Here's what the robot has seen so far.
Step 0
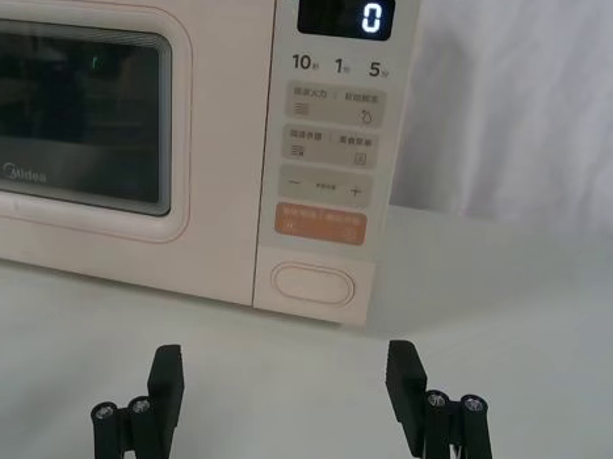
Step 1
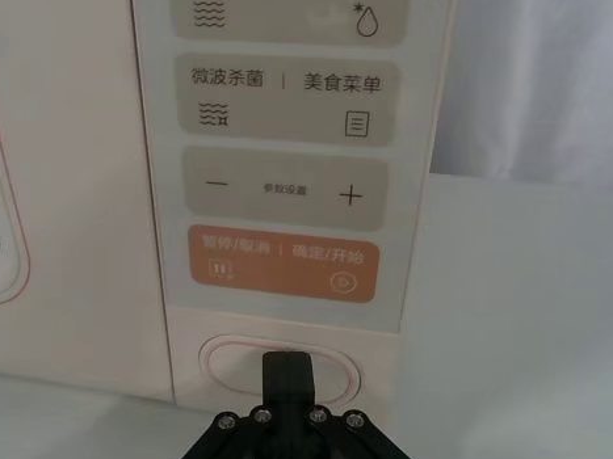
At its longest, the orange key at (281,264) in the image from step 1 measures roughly 5.9 cm.
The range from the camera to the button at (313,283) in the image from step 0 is 35.4 cm.
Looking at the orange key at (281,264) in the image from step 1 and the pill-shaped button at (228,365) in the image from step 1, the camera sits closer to the orange key.
